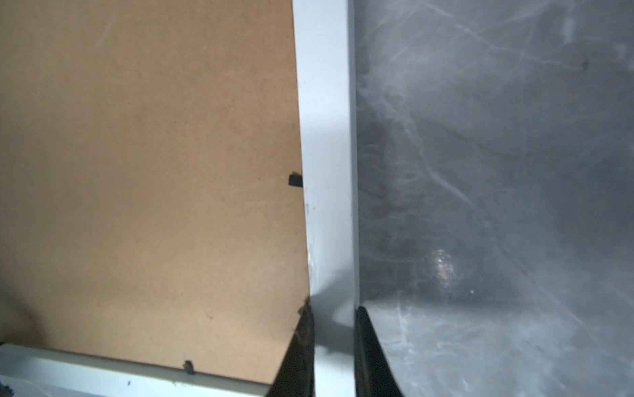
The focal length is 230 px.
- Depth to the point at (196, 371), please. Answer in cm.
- 12.7 centimetres
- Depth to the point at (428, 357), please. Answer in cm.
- 11.1 centimetres
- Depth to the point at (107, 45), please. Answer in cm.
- 10.1 centimetres
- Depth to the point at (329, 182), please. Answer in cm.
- 8.1 centimetres
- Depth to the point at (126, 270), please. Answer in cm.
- 12.4 centimetres
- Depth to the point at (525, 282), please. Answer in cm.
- 9.3 centimetres
